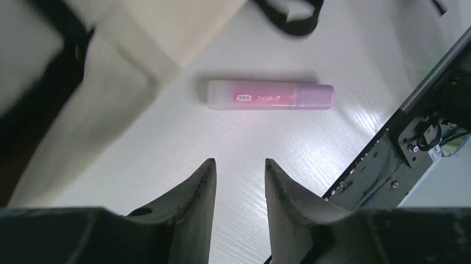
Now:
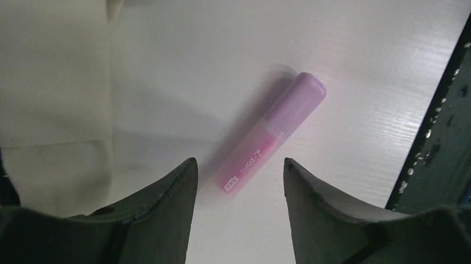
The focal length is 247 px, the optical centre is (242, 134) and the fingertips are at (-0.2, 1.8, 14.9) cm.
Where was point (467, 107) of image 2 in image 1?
[372, 165]
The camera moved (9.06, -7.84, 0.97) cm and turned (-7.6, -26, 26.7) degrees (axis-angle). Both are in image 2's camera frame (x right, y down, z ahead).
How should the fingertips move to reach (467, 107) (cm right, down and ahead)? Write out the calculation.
Match in image 1: (372, 165)
Lens distortion: small
With the camera's turn undone = (372, 165) rotated by (7.6, 26, -26.7) degrees = (568, 12)
Disparity in x = 568 - 467 = 101 px
Pixels from centre = 568 - 242 = 326 px
Depth = (focal length * move right - pixels from centre * move ahead) / disparity = (247 * 9.06 - 326 * 0.97) / 101 = (2237.82 - 316.22) / 101 = 1921.6 / 101 = 19.0 cm
Right of the camera: about 17.5 cm
Down from the camera: about -2.1 cm
Offset = (right, down, depth) - fingertips = (17.5, -2.1, 19.0) - (-0.2, 1.8, 14.9) = (17.7, -3.9, 4.1) cm
Between the fingers? no
